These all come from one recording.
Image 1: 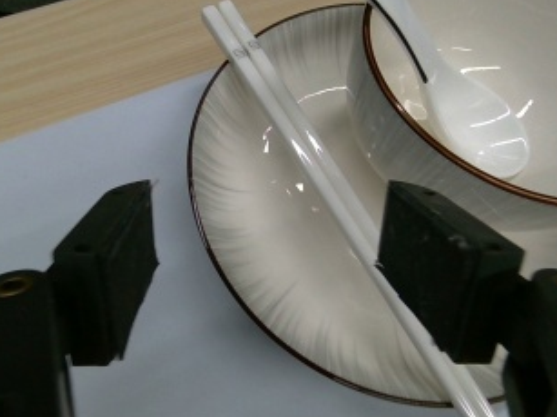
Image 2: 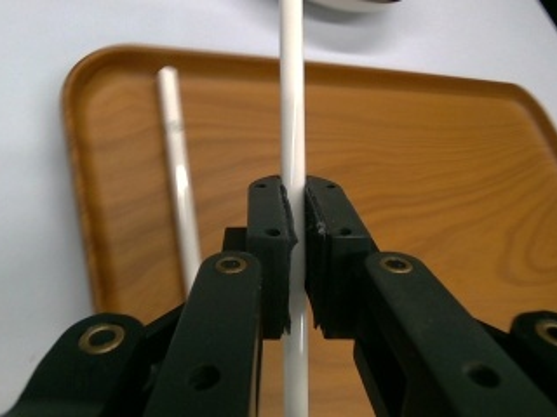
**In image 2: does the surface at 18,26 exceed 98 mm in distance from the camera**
yep

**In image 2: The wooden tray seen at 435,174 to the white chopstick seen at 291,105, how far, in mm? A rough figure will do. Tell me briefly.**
Close to 171 mm.

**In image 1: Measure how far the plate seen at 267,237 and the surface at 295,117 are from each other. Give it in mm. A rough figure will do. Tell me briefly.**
~55 mm

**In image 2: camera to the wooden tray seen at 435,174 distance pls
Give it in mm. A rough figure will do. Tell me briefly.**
Depth: 245 mm.

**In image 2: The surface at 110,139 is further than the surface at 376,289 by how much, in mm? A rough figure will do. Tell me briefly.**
About 79 mm.

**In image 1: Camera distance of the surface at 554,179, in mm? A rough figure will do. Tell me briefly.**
It's about 167 mm away.

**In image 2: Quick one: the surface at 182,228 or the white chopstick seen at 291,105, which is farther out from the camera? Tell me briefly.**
The surface at 182,228 is the more distant one.

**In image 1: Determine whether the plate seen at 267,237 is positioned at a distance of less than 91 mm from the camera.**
nope

